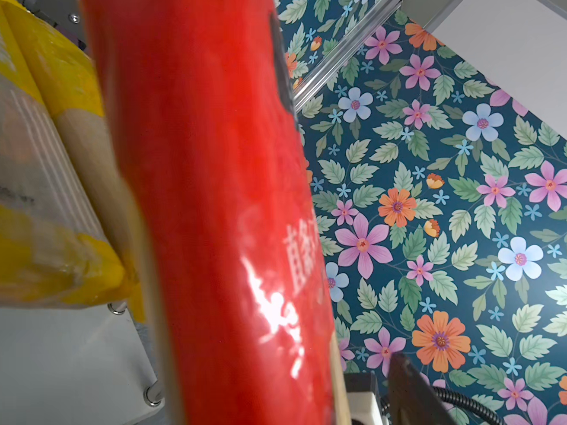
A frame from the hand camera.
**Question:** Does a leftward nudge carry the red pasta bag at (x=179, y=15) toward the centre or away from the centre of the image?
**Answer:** away from the centre

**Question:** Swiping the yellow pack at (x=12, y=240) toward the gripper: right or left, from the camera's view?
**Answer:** right

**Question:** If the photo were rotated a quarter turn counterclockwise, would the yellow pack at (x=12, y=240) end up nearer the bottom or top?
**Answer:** bottom

